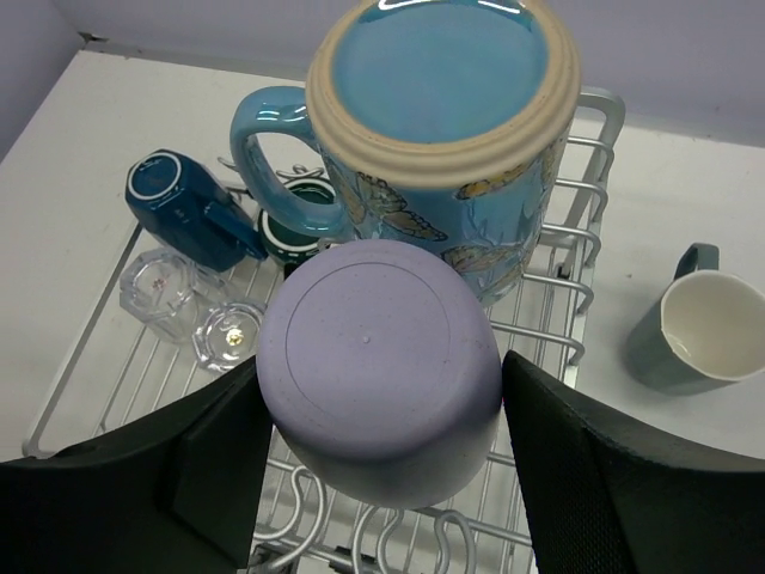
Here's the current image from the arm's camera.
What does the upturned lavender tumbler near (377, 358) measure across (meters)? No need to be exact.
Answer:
0.06 meters
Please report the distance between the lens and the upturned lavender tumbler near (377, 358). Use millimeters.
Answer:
115 millimeters
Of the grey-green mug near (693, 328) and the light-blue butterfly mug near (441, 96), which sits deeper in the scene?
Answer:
the grey-green mug
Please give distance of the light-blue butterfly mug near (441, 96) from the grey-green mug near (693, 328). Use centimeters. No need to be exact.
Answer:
36 centimeters
